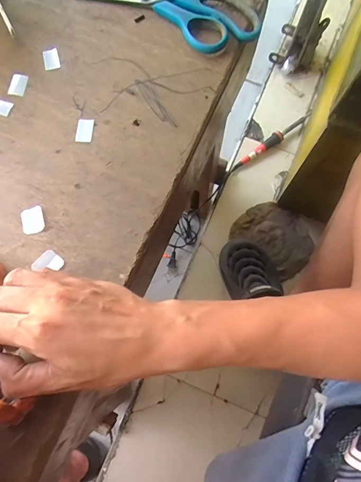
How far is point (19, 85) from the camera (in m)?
0.359
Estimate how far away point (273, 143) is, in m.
0.852
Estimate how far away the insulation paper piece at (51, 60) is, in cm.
36.9
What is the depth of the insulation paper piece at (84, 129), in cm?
34.8
